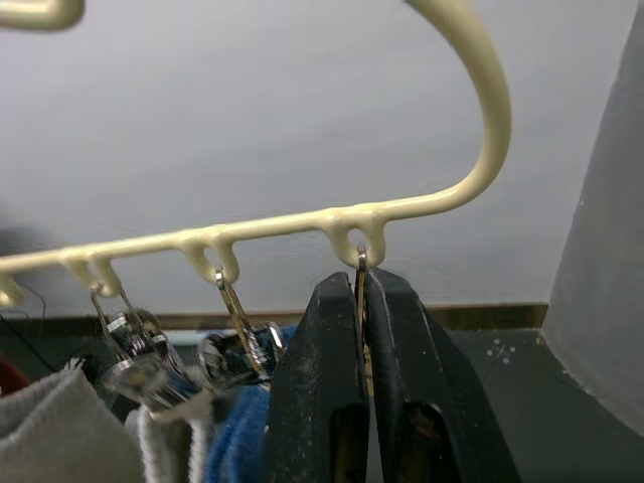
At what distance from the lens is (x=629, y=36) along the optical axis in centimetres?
62.7

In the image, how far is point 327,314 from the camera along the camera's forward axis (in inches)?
3.03

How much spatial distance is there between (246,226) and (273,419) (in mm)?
68

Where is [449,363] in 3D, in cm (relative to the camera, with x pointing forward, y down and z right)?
(6.7, 2.1, 2.2)

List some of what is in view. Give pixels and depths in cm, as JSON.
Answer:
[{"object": "thin metal end clip", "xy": [362, 264], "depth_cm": 11.0}]

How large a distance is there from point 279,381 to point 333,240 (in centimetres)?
5.2

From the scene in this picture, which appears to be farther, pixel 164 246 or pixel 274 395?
pixel 164 246

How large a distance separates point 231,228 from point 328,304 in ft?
0.166

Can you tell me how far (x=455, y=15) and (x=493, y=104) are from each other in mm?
19

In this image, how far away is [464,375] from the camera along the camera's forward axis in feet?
0.215

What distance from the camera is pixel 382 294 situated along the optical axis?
0.275 feet

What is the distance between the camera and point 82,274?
5.05 inches

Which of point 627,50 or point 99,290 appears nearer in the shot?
point 99,290

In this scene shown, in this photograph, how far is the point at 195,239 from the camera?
119mm

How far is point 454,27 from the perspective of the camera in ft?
0.248

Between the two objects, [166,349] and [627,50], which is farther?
[627,50]

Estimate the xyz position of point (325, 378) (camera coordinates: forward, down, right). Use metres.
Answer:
(0.063, 0.022, 0.000)

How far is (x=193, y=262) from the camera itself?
0.124m
